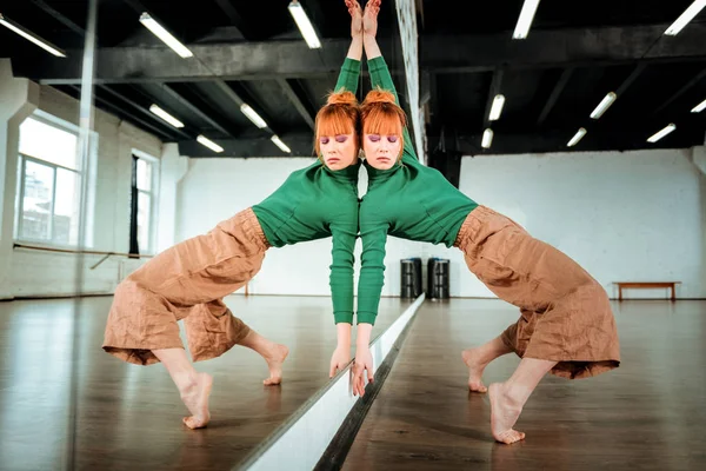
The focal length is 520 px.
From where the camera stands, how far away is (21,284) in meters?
0.65

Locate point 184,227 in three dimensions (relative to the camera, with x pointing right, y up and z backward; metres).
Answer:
(-0.37, 0.02, -1.13)

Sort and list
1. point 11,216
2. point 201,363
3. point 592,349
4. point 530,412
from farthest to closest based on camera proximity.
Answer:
point 201,363
point 530,412
point 592,349
point 11,216

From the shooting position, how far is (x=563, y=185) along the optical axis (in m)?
11.9

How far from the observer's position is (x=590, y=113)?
33.5 feet

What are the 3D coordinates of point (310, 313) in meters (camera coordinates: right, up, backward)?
(-0.41, -0.75, -5.00)

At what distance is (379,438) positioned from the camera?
1263 millimetres

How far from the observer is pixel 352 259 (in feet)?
4.27

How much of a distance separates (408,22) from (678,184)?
33.6ft

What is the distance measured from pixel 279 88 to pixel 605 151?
37.8 feet

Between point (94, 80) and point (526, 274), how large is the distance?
3.31 ft

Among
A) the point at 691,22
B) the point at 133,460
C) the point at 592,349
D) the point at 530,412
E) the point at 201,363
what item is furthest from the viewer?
the point at 691,22

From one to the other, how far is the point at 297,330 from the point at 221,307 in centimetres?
222

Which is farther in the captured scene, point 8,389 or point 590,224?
point 590,224

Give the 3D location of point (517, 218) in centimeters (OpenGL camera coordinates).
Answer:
(373, 39, -1180)

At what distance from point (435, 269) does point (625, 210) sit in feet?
14.8

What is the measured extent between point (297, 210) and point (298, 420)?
20.7 inches

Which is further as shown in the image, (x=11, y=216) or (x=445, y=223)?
(x=445, y=223)

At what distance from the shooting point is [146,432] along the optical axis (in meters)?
1.19

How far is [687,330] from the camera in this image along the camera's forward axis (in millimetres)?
4203

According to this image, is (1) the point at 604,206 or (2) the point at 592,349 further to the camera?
(1) the point at 604,206

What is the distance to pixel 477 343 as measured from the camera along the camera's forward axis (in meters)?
3.31

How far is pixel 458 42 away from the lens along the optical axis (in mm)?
6789
